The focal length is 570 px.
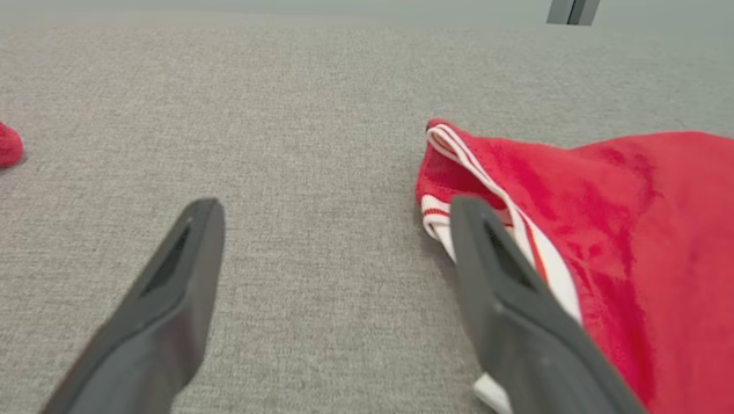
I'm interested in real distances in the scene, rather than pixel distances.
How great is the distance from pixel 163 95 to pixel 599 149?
223mm

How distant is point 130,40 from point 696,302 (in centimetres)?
35.5

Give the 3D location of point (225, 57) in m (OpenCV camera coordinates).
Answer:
(-0.090, -0.095, 0.353)

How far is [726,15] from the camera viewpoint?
741 mm

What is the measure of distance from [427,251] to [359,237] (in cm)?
2.8

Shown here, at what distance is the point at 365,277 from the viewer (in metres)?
0.215

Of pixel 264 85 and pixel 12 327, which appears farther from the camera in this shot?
pixel 264 85

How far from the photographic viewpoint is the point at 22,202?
235 millimetres

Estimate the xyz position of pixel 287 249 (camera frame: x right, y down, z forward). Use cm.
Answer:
(-3.1, 1.7, 22.2)

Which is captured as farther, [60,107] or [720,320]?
[60,107]

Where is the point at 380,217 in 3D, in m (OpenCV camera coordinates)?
(0.005, 0.004, 0.239)

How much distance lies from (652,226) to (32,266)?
22.4 centimetres

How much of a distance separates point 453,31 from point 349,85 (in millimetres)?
120

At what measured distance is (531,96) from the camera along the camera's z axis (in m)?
0.326

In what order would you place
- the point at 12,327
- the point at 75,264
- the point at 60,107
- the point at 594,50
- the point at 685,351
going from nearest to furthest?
1. the point at 685,351
2. the point at 12,327
3. the point at 75,264
4. the point at 60,107
5. the point at 594,50

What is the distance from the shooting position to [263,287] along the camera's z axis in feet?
0.685

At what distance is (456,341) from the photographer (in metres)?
0.197

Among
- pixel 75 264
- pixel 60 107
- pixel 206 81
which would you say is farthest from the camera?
pixel 206 81

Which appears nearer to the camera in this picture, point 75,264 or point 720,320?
point 720,320

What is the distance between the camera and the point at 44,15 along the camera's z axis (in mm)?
413

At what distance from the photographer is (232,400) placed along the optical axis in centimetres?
17.8

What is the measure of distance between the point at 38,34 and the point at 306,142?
240 millimetres

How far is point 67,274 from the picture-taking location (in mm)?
208
